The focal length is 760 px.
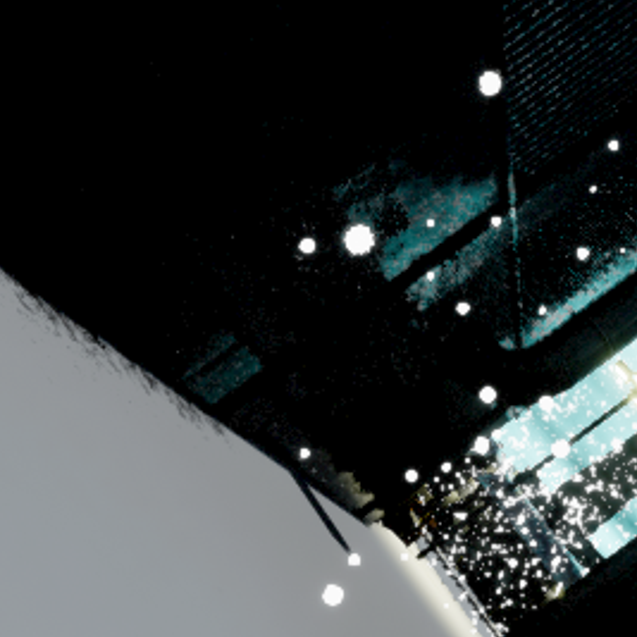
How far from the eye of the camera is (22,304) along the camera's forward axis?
6453 mm

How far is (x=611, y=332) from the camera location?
1228 centimetres

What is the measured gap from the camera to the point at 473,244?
35.1 ft

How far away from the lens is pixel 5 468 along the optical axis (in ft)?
13.4

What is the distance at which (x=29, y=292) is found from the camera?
6.90 meters

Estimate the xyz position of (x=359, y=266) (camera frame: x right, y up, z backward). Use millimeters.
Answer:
(572, 603, -9928)

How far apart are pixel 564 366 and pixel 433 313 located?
7.90 feet

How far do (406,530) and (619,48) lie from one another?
727 inches

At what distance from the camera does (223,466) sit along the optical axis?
8.61 m

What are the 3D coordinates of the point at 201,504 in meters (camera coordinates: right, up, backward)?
(-0.99, -1.66, -6.75)

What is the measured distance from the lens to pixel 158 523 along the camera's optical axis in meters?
5.44

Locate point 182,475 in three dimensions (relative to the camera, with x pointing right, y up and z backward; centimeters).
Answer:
(-117, -143, -688)

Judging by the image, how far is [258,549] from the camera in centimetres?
736

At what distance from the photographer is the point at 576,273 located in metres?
14.1
